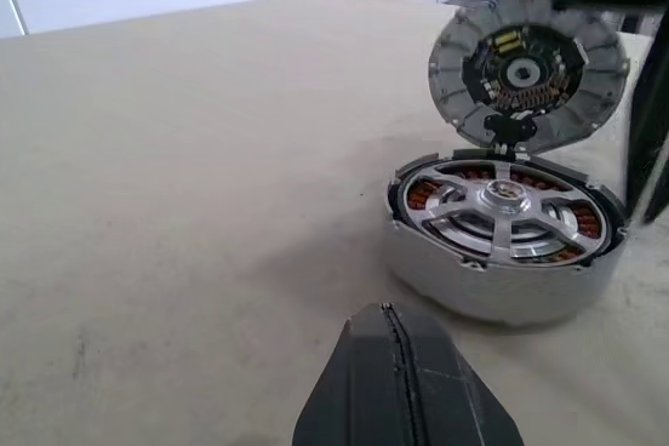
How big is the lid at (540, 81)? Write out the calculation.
Physical size: about 7.5 cm
Edge pixels: (441, 33), (610, 115)
Size in the image = sqrt((610 - 441)^2 + (115 - 33)^2) = 188 px
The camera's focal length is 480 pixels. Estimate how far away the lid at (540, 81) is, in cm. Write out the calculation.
Depth = focal length * physical size / size in the image = 480 * 7.5 / 188 = 19.1 cm
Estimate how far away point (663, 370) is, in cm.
14.9
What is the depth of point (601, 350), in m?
0.155
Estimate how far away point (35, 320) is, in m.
0.159
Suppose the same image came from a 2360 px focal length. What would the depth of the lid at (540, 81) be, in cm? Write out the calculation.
Depth = focal length * physical size / size in the image = 2360 * 7.5 / 188 = 94.1 cm
